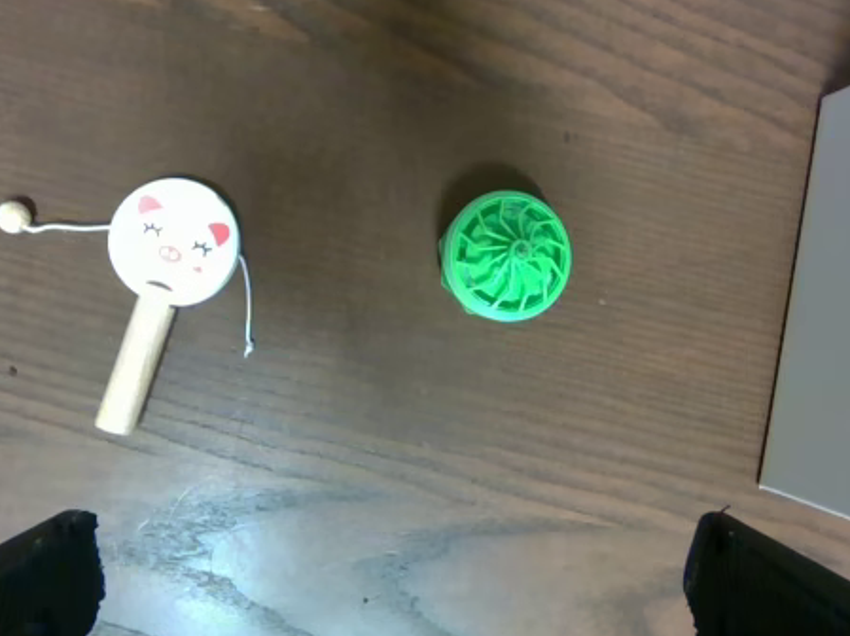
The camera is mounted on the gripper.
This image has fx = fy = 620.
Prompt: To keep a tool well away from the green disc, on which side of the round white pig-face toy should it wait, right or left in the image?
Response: left

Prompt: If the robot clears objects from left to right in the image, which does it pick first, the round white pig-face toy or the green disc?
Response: the round white pig-face toy

